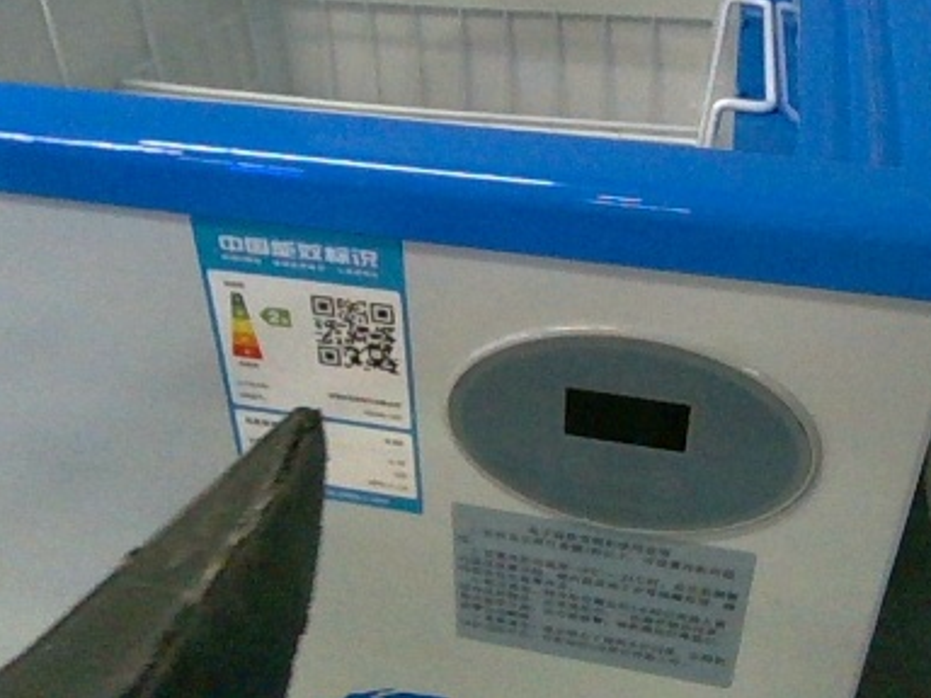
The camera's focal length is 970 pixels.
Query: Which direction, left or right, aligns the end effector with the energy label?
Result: left
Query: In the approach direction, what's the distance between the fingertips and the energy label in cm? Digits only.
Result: 17
